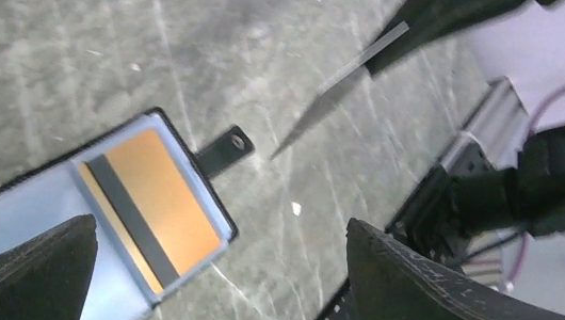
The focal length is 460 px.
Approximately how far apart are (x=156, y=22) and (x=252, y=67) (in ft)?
0.28

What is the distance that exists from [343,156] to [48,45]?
0.844ft

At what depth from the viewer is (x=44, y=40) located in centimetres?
26.7

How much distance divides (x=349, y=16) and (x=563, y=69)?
1.190ft

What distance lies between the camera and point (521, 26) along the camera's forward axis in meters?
0.67

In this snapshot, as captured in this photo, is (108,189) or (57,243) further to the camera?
(108,189)

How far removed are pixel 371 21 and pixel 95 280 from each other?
40.0 cm

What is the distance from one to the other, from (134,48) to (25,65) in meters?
0.07

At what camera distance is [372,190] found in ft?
1.43

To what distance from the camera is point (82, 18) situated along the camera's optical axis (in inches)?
11.31

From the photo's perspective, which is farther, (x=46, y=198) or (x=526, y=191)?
(x=526, y=191)

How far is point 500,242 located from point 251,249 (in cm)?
33.3

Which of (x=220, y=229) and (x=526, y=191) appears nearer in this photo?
(x=220, y=229)

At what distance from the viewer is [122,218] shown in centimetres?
25.4

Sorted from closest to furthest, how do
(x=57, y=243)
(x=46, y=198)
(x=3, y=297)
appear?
1. (x=3, y=297)
2. (x=57, y=243)
3. (x=46, y=198)

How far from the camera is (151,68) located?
31.1 centimetres

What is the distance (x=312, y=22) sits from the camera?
443 millimetres

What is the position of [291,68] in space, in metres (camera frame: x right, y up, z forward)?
(0.007, 0.079, 0.406)

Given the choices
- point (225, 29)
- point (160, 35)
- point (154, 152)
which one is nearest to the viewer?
point (154, 152)

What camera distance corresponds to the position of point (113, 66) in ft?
0.96

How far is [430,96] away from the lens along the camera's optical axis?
55.2 centimetres

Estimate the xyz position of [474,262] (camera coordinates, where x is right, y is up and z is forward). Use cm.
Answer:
(20.6, -11.1, 51.3)

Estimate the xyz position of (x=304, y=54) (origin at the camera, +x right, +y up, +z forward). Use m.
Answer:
(0.018, 0.095, 0.423)
